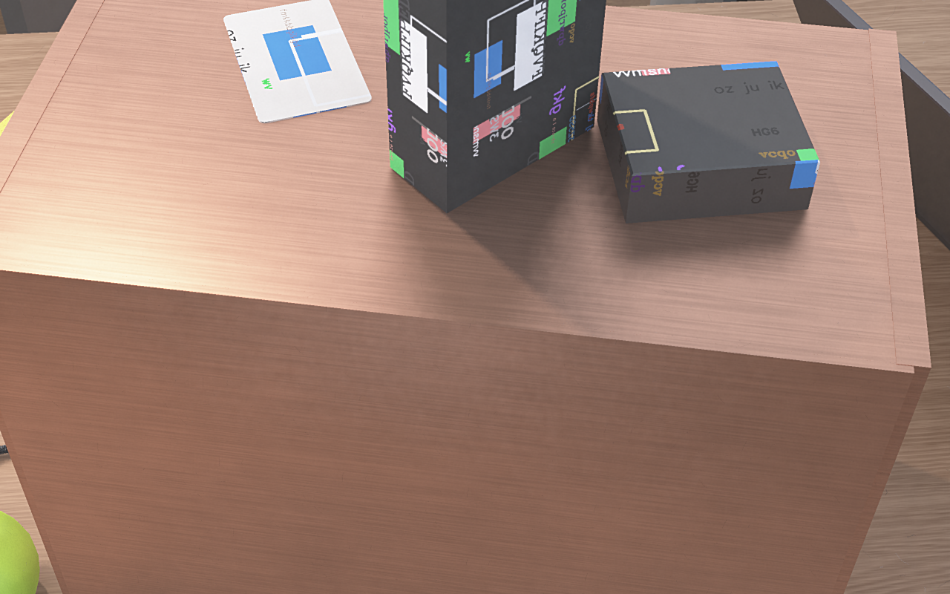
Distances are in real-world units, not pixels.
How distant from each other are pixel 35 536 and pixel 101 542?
15.0 centimetres

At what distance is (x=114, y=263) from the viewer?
1.926ft

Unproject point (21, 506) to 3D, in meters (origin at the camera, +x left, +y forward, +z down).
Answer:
(0.281, 0.876, 0.130)

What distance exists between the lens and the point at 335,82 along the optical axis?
0.669 m

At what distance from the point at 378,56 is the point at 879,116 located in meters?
0.239

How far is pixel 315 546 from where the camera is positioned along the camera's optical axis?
0.705 meters

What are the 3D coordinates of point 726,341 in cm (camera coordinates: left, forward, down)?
(-10.0, 56.2, 1.8)

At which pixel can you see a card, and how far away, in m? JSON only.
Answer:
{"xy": [295, 60], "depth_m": 0.679}

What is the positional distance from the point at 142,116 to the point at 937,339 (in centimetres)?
58.7

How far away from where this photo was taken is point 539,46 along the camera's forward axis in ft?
1.916

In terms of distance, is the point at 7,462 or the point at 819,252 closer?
the point at 819,252

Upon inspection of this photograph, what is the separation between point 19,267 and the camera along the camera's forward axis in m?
0.584

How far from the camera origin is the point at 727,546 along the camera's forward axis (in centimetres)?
65.5

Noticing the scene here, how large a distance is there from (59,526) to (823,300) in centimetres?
40.3

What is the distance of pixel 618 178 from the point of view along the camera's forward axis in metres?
0.613

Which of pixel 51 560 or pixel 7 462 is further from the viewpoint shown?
pixel 7 462

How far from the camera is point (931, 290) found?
1.011 m
